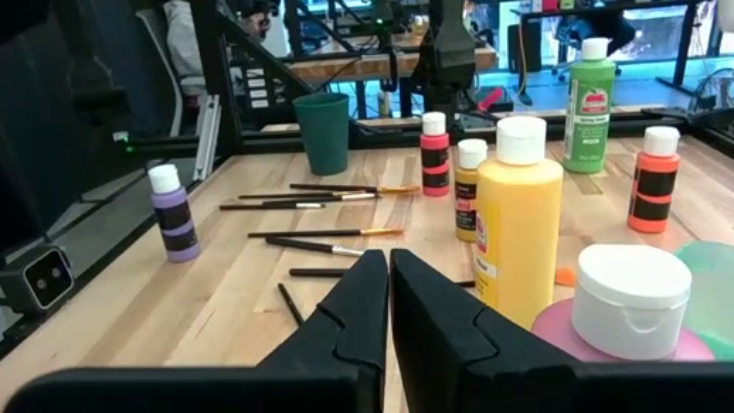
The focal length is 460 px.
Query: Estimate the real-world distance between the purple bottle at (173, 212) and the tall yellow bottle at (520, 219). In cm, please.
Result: They're about 33.9 cm apart.
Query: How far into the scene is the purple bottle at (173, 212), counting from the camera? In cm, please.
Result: Depth: 45.6 cm.
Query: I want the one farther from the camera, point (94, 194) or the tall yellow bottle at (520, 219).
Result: The farther one is point (94, 194).
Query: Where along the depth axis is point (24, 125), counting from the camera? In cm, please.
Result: Around 221.7 cm.
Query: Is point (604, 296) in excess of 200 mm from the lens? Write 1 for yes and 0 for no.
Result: 0
